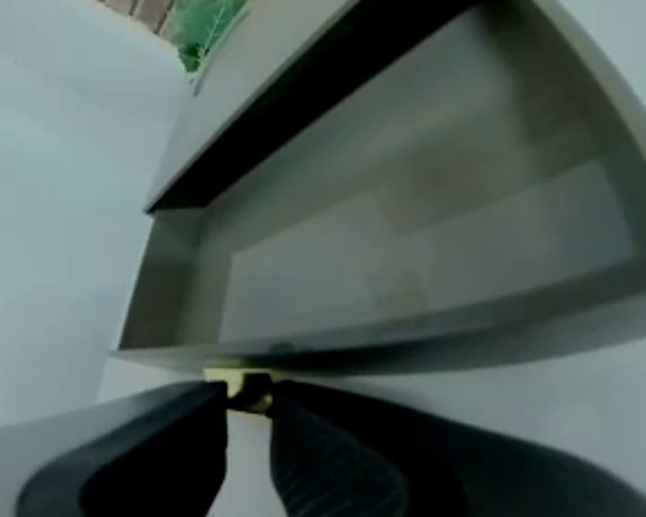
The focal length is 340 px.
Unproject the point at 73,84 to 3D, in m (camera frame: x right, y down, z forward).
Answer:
(-0.371, -0.262, 0.380)

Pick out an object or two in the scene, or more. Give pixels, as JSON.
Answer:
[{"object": "small brass-coloured knob", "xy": [237, 387]}]

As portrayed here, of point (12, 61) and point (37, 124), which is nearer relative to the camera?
point (12, 61)

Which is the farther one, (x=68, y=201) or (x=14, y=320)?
(x=68, y=201)

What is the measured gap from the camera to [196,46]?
1.309ft

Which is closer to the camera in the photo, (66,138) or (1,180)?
(1,180)

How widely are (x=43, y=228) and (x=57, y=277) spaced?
87mm

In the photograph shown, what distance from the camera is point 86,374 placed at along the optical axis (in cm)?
44.2

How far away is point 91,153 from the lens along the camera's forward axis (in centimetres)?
49.5

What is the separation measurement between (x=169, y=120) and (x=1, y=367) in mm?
478

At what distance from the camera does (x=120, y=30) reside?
44.3cm

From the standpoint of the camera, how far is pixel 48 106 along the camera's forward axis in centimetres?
37.9

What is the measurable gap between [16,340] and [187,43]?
52.0 centimetres

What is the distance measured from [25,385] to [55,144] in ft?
1.337

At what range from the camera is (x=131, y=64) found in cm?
45.4

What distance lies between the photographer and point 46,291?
42.1 centimetres

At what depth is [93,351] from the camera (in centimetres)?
45.7

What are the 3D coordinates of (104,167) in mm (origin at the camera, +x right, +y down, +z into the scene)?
(-389, -160, 512)
